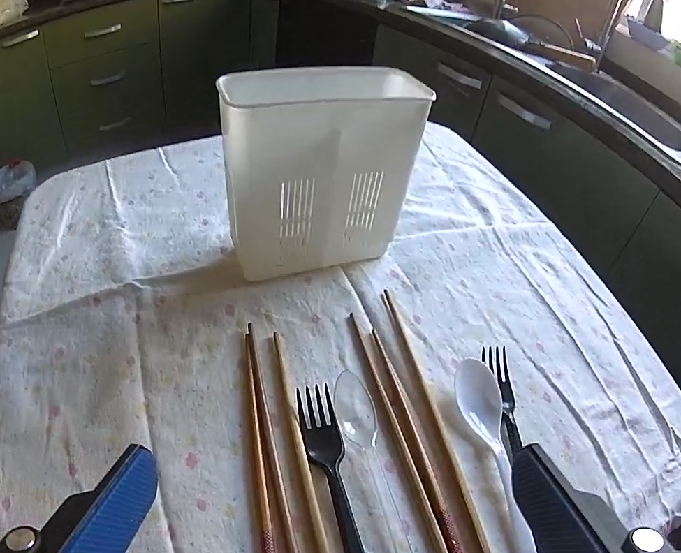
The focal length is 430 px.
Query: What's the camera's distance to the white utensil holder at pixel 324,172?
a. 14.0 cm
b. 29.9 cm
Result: b.
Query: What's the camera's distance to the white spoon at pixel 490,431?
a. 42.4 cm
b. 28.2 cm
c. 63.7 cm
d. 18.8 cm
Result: b.
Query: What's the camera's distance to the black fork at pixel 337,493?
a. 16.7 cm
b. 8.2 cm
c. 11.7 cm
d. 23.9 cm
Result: d.
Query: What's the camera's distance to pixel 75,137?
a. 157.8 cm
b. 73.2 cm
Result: a.
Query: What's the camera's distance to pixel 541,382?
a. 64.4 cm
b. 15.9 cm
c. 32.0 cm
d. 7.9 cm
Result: c.
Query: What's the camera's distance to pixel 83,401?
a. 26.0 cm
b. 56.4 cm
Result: a.
